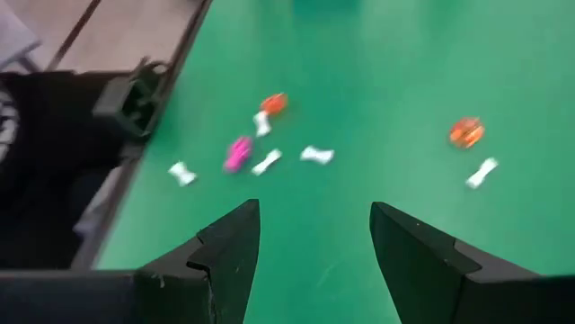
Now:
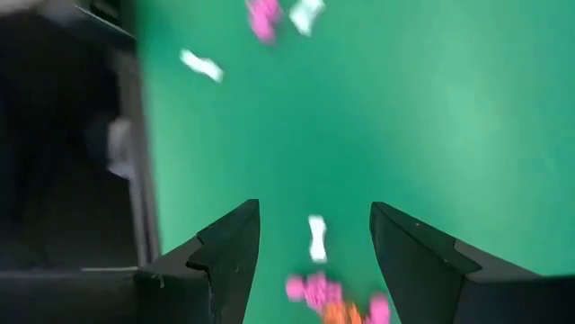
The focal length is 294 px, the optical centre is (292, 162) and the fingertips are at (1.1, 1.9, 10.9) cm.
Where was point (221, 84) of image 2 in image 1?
[190, 190]
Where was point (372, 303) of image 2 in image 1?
out of view
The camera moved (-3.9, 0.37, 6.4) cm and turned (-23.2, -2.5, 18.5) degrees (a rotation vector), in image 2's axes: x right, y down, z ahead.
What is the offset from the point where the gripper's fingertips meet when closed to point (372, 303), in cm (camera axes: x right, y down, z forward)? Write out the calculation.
Same point in image 1: out of view, so can't triangulate
Depth ≈ 18.1 cm
Right of the camera = (x - centre x) · depth / focal length = (372 - 292) · 18.1 / 294 = 4.9 cm
Down from the camera = (y - centre y) · depth / focal length = (303 - 162) · 18.1 / 294 = 8.7 cm
From the fingertips = (right, down, depth) - fingertips = (4.9, 8.7, 18.1) - (1.1, 1.9, 10.9) = (3.8, 6.8, 7.2) cm
Would closing now pinch that exact spot? no
